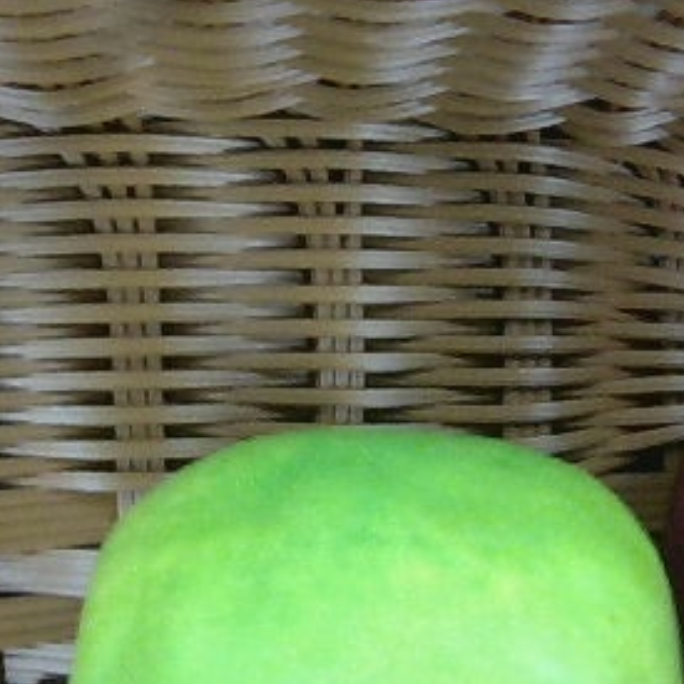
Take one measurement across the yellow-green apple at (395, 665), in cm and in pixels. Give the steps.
Real size: about 7.2 cm
Endpoints: (75, 665), (680, 665)
Size in pixels = 680 - 75 = 605 px
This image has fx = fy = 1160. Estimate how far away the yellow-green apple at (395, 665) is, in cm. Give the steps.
Depth = focal length * real size / size in pixels = 1160 * 7.2 / 605 = 13.8 cm
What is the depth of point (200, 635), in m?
0.134
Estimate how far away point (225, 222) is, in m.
0.192
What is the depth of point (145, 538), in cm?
14.7
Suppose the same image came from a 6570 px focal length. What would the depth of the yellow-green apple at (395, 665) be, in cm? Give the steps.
Depth = focal length * real size / size in pixels = 6570 * 7.2 / 605 = 78.2 cm
